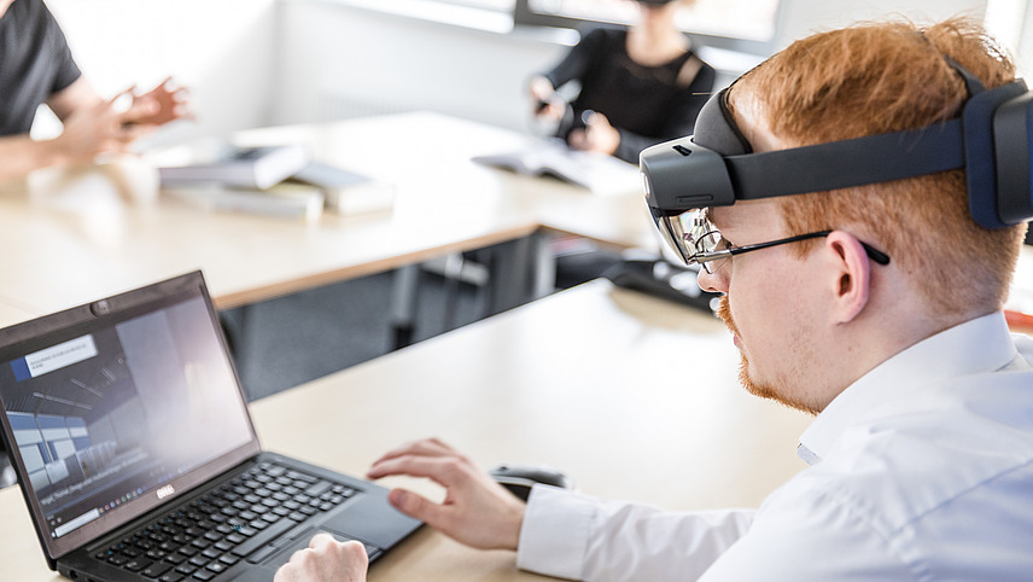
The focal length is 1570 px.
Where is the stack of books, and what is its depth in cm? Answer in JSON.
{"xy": [274, 184], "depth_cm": 247.5}
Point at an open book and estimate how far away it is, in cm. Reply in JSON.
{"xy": [570, 167], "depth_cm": 295.7}
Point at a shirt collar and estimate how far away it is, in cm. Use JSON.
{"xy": [912, 377], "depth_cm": 122.6}
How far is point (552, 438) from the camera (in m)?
1.77
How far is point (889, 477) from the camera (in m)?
1.15
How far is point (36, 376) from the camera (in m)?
1.37
